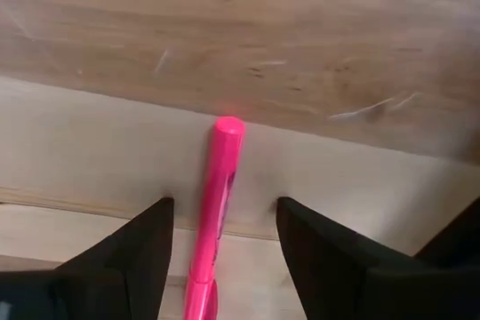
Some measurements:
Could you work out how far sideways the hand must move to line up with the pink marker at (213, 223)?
left by 6 mm

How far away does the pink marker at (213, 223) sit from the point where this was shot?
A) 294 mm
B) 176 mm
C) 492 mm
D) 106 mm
D) 106 mm

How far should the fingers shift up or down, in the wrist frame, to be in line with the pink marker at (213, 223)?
down by 3 mm

